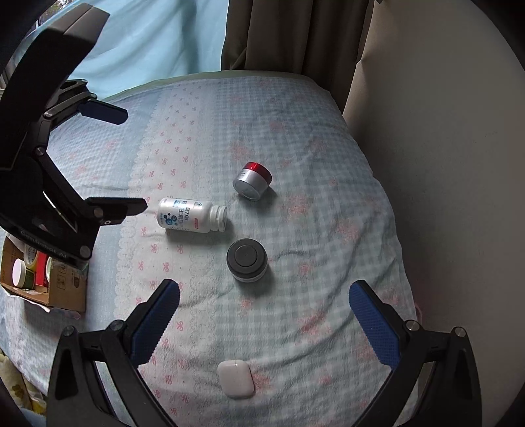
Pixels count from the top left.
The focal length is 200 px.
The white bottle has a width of 4.6cm.
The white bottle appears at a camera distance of 27.7cm.
